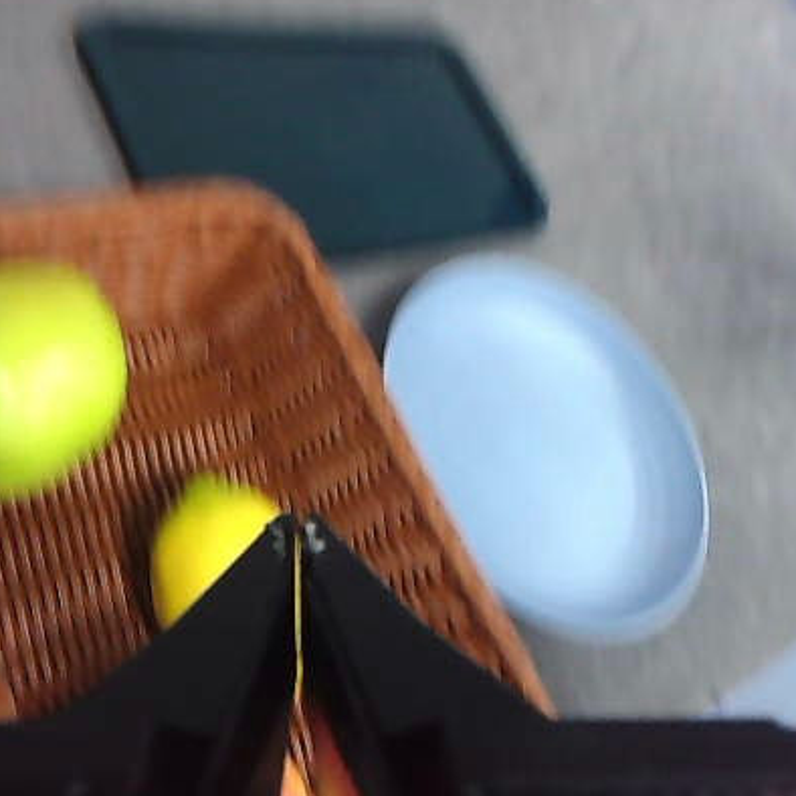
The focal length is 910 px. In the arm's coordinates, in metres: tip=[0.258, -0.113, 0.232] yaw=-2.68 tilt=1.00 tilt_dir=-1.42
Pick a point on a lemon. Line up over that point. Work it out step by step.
Lemon: pixel (203, 544)
Spot straight below the gripper: (8, 780)
Error right in the image: about 0.042 m
Error up in the image: about 0.066 m
Image right, in the arm's axes = (cos(yaw), sin(yaw)) = (cos(-2.68), sin(-2.68)) = (-0.895, -0.445)
Image up, in the arm's axes = (-sin(yaw), cos(yaw)) = (0.445, -0.895)
Move = error right * image right + error up * image up = 0.042 * (-0.895, -0.445) + 0.066 * (0.445, -0.895) = (-0.008, -0.078) m
Goal = tip + move = (0.258, -0.113) + (-0.008, -0.078) = (0.250, -0.191) m
Distance to move = sqrt((-0.008)^2 + (-0.078)^2) = 0.078 m
Already lined up (within 0.02 m)? 0.078 >= 0.02, so no
